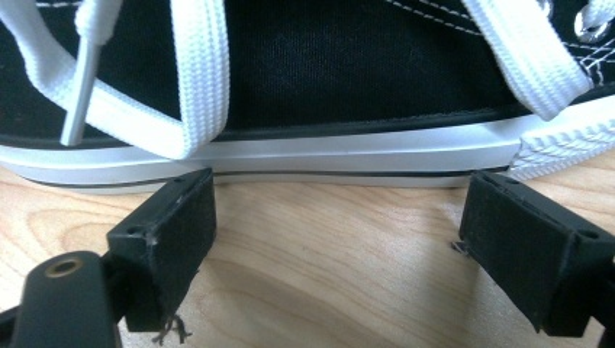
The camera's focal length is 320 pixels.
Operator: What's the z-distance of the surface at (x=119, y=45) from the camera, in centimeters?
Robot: 7.1
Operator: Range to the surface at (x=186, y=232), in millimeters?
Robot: 71
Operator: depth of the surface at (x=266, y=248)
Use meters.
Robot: 0.100
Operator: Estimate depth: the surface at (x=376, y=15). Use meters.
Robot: 0.075
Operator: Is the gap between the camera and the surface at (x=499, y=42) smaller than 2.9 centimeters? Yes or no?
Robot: no
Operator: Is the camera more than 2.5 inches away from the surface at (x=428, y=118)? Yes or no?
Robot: yes
